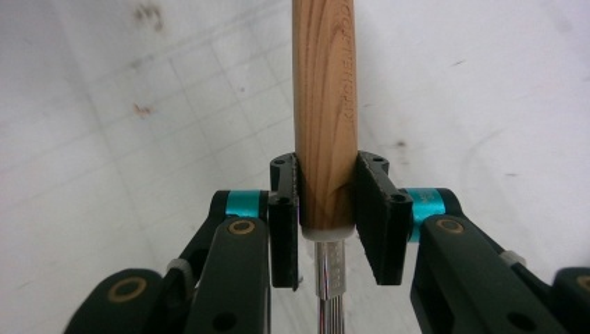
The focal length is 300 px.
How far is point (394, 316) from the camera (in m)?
0.14
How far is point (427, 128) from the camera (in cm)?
15.8
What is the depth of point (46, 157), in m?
0.16
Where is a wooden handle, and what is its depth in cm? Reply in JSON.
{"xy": [324, 67], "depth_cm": 9.1}
